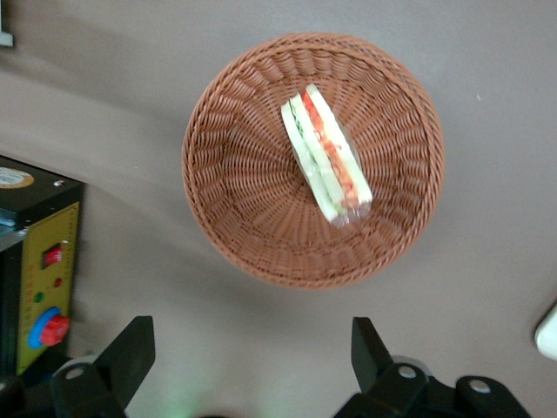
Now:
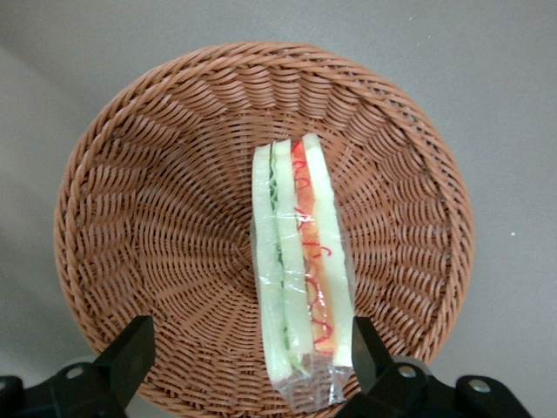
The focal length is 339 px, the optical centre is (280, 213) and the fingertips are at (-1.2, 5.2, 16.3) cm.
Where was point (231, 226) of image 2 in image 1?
[284, 161]
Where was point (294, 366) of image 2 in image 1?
[338, 209]
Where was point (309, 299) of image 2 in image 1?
[336, 175]
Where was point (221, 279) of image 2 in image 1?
[289, 197]
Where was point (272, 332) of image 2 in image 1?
[322, 198]
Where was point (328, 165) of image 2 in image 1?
[328, 99]
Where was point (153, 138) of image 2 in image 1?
[220, 124]
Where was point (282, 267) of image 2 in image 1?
[317, 165]
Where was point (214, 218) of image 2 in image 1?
[271, 160]
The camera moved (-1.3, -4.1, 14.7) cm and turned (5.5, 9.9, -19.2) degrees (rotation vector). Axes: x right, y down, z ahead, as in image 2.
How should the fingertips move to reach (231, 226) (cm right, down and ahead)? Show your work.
Same point in image 1: (284, 161)
Lens distortion: small
With the camera's turn undone = (284, 161) rotated by (-5.5, -9.9, 19.2) degrees = (238, 188)
Parallax in y = 188 - 226 = -38 px
Pixels from centre = 188 - 213 = -25 px
Depth = (focal length * move down - pixels from centre * move ahead) / parallax = (339 * (-4.1) - (-25) * 14.7) / (-38) = (-1389.9 - (-367.5)) / (-38) = -1022.4 / (-38) = 26.9 cm
Right of the camera = (x - centre x) * depth / focal length = (231 - 280) * 26.9 / 339 = -3.9 cm
Down from the camera = (y - centre y) * depth / focal length = (226 - 213) * 26.9 / 339 = 1.0 cm
From the fingertips = (right, down, depth) - fingertips = (-3.9, 1.0, 26.9) - (-1.2, 5.2, 16.3) = (-2.7, -4.2, 10.6) cm
Is that point where the fingertips would close? no
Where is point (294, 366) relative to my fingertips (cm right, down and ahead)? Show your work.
Same point in image 1: (338, 209)
Lens distortion: small
With the camera's turn undone = (338, 209) rotated by (-5.5, -9.9, 19.2) degrees = (273, 250)
Parallax in y = 250 - 366 = -116 px
Pixels from centre = 250 - 213 = 37 px
Depth = (focal length * move down - pixels from centre * move ahead) / parallax = (339 * (-4.1) - 37 * 14.7) / (-116) = (-1389.9 - 543.9) / (-116) = -1933.8 / (-116) = 16.7 cm
Right of the camera = (x - centre x) * depth / focal length = (294 - 280) * 16.7 / 339 = 0.7 cm
Down from the camera = (y - centre y) * depth / focal length = (366 - 213) * 16.7 / 339 = 7.5 cm
From the fingertips = (right, down, depth) - fingertips = (0.7, 7.5, 16.7) - (-1.2, 5.2, 16.3) = (1.9, 2.3, 0.4) cm
Is that point where the fingertips would close? no
